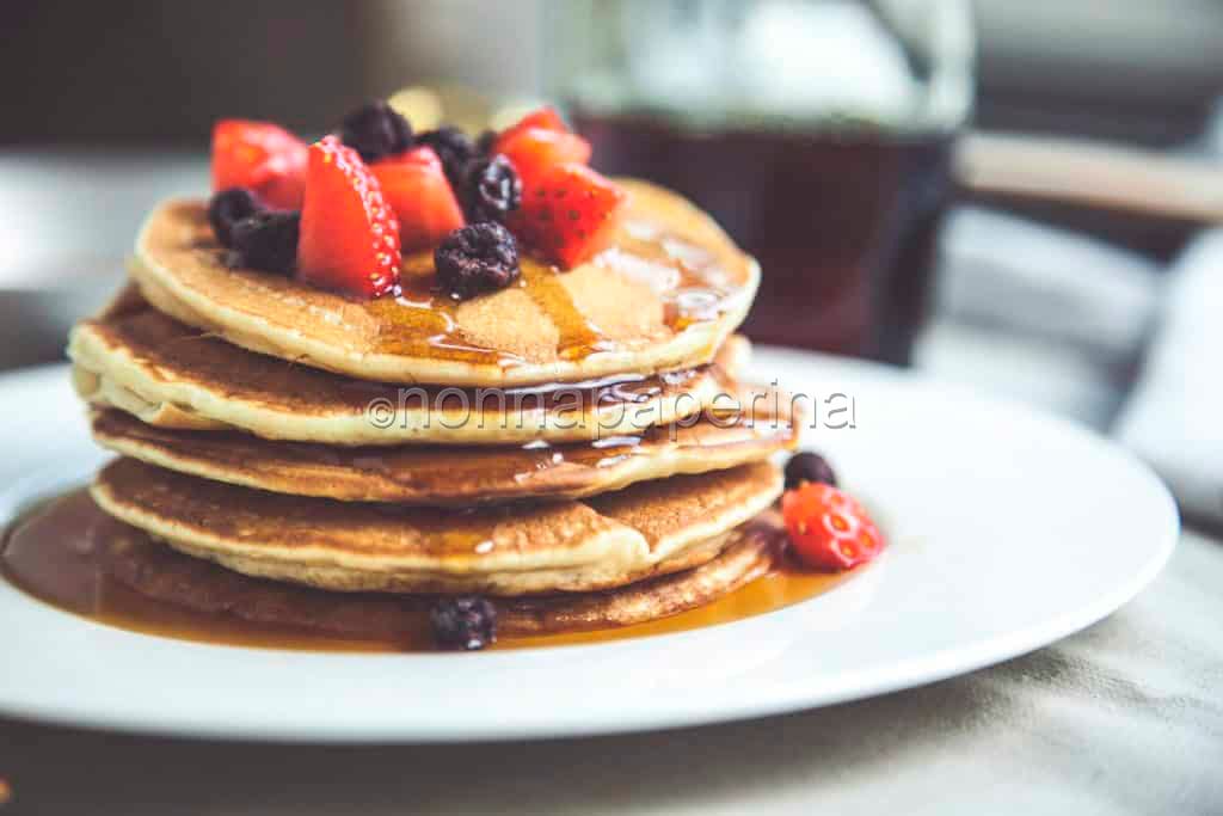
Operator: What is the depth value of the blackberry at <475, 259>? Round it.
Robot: 33 cm.
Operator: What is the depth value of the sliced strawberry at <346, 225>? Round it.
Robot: 33 cm.
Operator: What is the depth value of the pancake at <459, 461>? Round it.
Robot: 31 cm.
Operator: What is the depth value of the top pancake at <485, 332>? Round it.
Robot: 32 cm.
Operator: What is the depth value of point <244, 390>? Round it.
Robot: 32 cm.
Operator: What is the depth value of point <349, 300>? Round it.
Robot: 33 cm.
